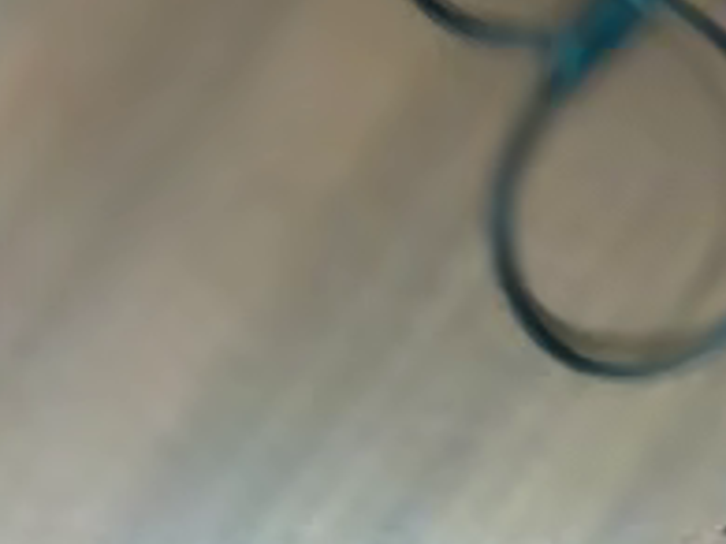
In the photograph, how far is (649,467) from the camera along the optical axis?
0.363m

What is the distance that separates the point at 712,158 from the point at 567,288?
62 mm

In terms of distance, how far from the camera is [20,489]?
49.8 cm

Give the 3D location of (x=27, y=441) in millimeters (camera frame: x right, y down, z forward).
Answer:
(-128, 66, 498)

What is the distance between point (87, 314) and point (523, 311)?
0.184 m

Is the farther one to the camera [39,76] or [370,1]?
[39,76]

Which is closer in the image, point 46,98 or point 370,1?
point 370,1

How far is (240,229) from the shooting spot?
1.484 ft

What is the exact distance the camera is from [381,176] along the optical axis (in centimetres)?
42.2

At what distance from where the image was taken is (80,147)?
496 millimetres

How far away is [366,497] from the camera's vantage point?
415mm

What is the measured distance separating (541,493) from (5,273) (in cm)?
24.7

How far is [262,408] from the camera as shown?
17.34 inches

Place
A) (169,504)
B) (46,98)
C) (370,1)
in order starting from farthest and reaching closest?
(46,98), (169,504), (370,1)

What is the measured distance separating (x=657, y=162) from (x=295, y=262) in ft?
0.450

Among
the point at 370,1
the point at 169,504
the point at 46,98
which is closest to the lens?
the point at 370,1

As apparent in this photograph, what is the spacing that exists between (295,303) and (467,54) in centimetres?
10.7

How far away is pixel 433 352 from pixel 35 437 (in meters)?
0.179

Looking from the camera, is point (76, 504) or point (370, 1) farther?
point (76, 504)

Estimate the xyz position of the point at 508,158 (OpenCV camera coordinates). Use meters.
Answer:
(0.049, -0.038, 0.397)

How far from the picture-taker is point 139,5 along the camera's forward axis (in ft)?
1.593

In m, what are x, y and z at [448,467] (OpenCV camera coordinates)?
(0.029, 0.064, 0.400)

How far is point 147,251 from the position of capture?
18.65 inches
